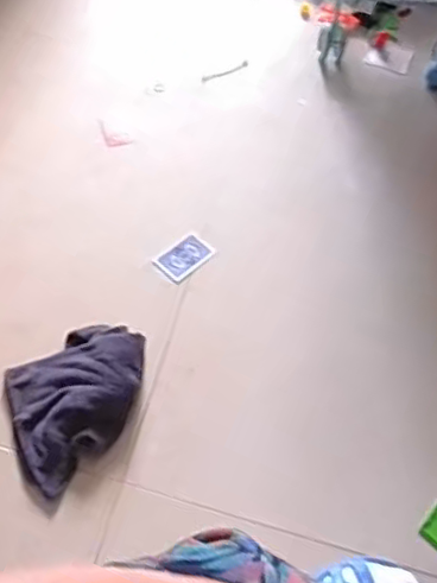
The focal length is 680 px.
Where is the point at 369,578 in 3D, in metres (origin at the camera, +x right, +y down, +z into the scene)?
(0.170, 0.323, 0.803)

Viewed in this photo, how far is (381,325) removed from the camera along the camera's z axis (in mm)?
949

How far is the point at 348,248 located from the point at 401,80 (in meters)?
0.52

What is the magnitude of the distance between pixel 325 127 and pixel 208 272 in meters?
0.40

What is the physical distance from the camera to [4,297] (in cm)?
105.8

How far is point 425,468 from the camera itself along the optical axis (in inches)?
35.45

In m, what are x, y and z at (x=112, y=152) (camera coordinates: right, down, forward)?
(-0.188, -0.246, 1.170)

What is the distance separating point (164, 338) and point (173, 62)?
25.06 inches

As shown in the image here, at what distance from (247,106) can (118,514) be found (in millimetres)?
773

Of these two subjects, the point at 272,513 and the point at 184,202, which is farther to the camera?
the point at 184,202

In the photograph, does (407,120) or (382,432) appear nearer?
(382,432)

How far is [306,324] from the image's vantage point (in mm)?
970

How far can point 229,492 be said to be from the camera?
0.86 m

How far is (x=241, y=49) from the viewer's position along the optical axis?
1361mm

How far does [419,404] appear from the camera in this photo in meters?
0.92

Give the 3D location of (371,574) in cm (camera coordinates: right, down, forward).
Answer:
(17.3, 32.0, 80.8)

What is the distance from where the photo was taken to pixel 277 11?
143.7cm

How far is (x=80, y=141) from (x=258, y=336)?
49.6cm

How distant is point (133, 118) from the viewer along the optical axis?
1.22 meters

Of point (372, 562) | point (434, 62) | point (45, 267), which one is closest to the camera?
point (372, 562)

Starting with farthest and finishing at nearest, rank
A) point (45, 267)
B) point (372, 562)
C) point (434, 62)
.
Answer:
1. point (434, 62)
2. point (45, 267)
3. point (372, 562)

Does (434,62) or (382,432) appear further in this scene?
(434,62)

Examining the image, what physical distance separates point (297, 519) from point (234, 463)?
98 millimetres
